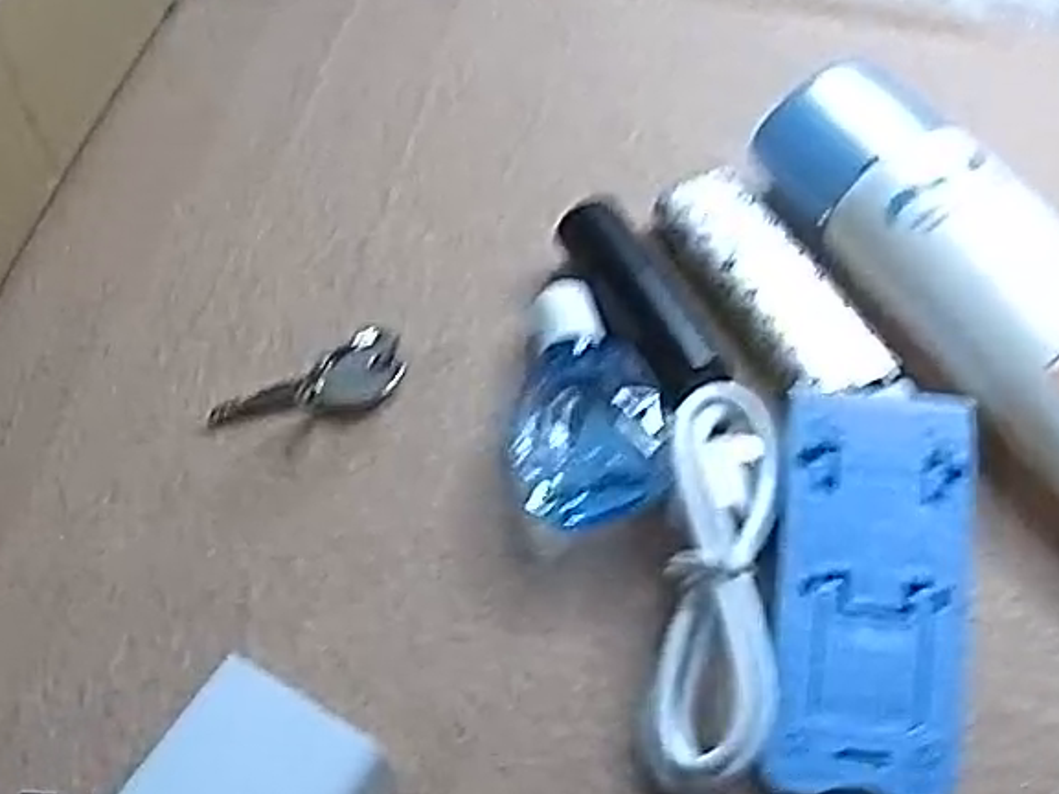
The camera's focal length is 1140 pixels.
Keeping the blue bottle at (572, 442) visible while masking the key at (324, 386), from which side of the image should a card slide in: right or left?
Left
To reach the black tube starting at the white bottle at (1023, 331), which would be the wrong way to move in the image, right or left?
Right
If the white bottle at (1023, 331) and the black tube were accidentally swapped, on which side of the black tube would the white bottle at (1023, 331) then be, right or left?
Left
Trimming the image upward from its lower edge, which of the blue bottle at (572, 442) or the black tube is the first to be trimmed off?
The blue bottle
Which side should I shove the blue phone stand at (876, 589) from, right or left, so it slides out of the frame across the more distant side edge?
Right
Scanning the photo from left to right, which object comes up first: the key at (324, 386) or the blue bottle at (572, 442)?
The key
